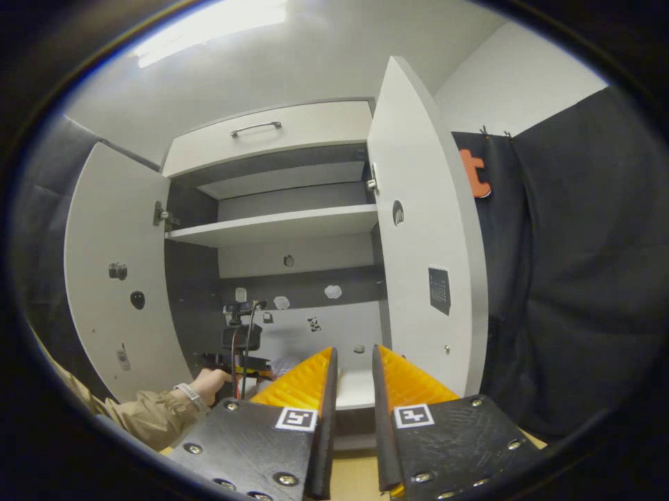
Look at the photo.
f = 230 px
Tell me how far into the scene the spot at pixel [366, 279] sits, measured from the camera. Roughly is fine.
approximately 65 cm
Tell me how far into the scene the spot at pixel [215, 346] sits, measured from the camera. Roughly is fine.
approximately 54 cm
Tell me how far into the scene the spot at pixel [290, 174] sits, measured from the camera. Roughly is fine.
approximately 57 cm
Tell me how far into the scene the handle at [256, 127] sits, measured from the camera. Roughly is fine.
approximately 43 cm
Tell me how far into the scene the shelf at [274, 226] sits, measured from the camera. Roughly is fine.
approximately 47 cm
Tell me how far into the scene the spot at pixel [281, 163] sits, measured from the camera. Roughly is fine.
approximately 48 cm
